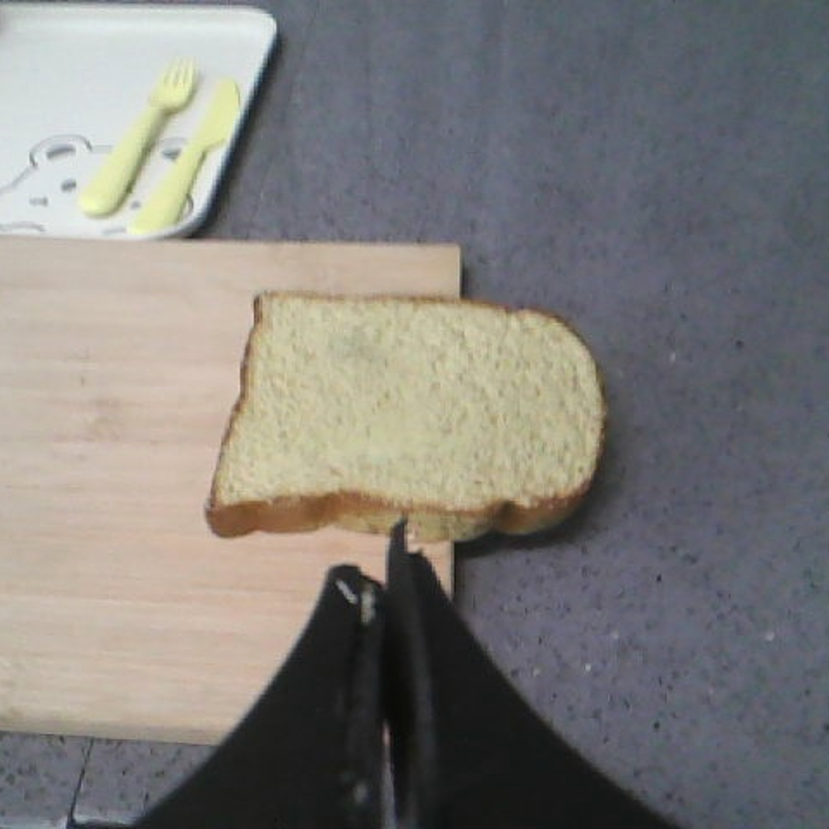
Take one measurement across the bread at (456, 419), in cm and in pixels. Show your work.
Actual size ≈ 13.9 cm
Edge pixels: (232, 414), (604, 423)
Apparent size = √((604 - 232)² + (423 - 414)²) = 372 px
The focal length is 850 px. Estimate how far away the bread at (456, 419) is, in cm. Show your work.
Distance from the camera = focal length × actual size / apparent size = 850 × 13.9 / 372 = 31.8 cm
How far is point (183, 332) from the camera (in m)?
0.38
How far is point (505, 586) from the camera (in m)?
0.31
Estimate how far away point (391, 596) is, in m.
0.10
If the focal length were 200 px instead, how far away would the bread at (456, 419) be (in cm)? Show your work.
Distance from the camera = focal length × actual size / apparent size = 200 × 13.9 / 372 = 7.5 cm
